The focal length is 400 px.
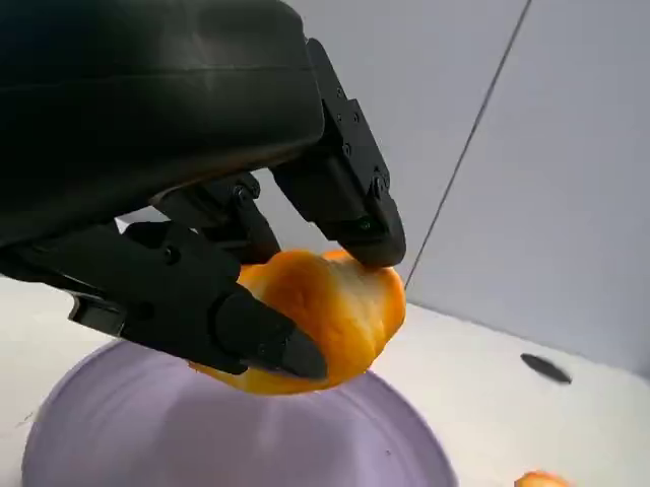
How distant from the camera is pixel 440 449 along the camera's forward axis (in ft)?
0.72

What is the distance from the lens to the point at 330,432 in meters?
0.24

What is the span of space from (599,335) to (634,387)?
3.02 inches

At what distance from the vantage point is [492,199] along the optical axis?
0.48 meters

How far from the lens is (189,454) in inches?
7.54

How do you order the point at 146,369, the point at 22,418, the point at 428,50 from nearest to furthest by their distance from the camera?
the point at 22,418, the point at 146,369, the point at 428,50

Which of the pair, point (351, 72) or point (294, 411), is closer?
point (294, 411)

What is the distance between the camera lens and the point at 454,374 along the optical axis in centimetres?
36.9

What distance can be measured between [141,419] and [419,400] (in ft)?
0.65

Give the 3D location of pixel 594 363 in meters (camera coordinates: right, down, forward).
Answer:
(0.348, 0.157, 0.522)

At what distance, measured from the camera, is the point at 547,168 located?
1.543 ft

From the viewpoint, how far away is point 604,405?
16.03 inches

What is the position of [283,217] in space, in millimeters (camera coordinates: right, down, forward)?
(-57, -34, 491)

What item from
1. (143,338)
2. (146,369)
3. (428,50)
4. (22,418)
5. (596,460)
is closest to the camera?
(143,338)

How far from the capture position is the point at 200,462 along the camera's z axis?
18.9 centimetres

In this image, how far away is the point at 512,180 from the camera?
47.5cm

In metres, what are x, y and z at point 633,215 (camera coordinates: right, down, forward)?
(0.369, -0.036, 0.482)

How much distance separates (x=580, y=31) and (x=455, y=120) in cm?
15.5

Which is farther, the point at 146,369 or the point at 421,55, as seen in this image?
the point at 421,55

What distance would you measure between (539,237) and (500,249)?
0.164ft

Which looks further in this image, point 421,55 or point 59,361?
point 421,55

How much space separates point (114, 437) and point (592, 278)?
552 mm

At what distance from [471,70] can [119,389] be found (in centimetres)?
44.5
